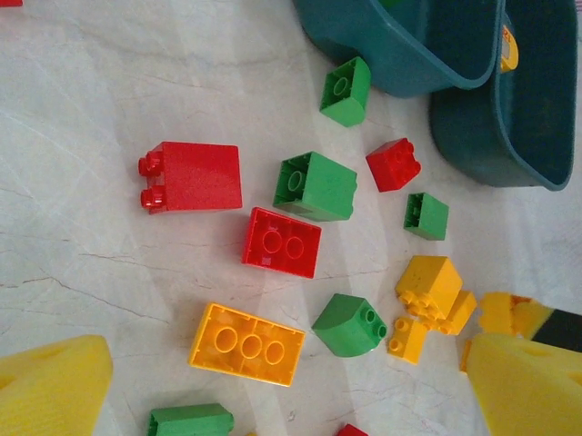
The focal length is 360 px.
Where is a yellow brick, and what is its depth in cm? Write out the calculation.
Pixel: (406, 341)
Edges: (401, 358), (413, 319)
Size in the image = √((413 − 401)² + (358 − 319)²) = 41 px
Physical size ≈ 3.1 cm
Depth = focal length × physical size / size in the image = 360 × 3.1 / 41 = 27.2 cm
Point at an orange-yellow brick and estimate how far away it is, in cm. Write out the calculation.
Pixel: (237, 342)
Edges: (238, 375), (257, 317)
Size in the image = √((257 − 238)² + (375 − 317)²) = 61 px
Physical size ≈ 3.1 cm
Depth = focal length × physical size / size in the image = 360 × 3.1 / 61 = 18.3 cm
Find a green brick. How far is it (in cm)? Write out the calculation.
Pixel: (348, 326)
Edges: (328, 304), (370, 349)
Size in the image = √((370 − 328)² + (349 − 304)²) = 62 px
Physical size ≈ 4.0 cm
Depth = focal length × physical size / size in the image = 360 × 4.0 / 62 = 23.2 cm
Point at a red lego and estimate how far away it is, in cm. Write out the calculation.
Pixel: (191, 176)
Edges: (146, 178), (239, 172)
Size in the image = √((239 − 146)² + (178 − 172)²) = 93 px
Physical size ≈ 4.7 cm
Depth = focal length × physical size / size in the image = 360 × 4.7 / 93 = 18.2 cm
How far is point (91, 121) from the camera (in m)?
0.171
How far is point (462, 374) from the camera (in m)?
0.343
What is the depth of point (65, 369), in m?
0.076
